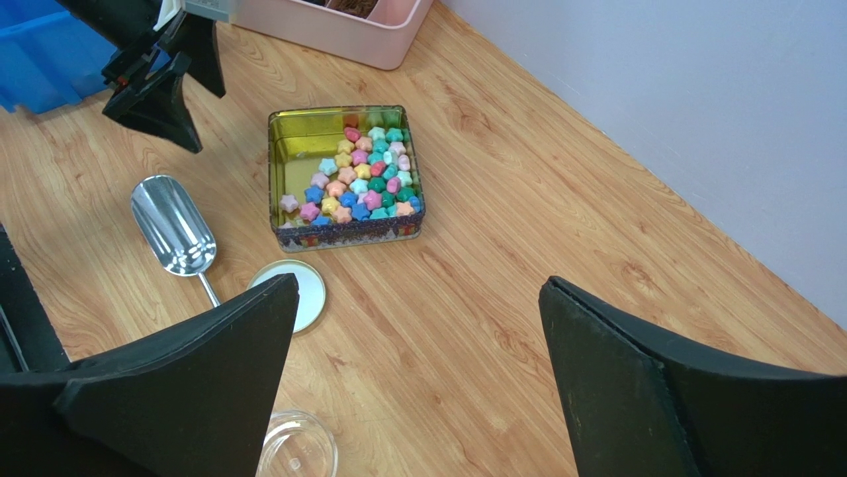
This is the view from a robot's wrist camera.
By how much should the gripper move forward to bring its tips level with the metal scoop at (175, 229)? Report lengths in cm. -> 20.5
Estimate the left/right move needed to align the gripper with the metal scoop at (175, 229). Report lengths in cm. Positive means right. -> -25.4
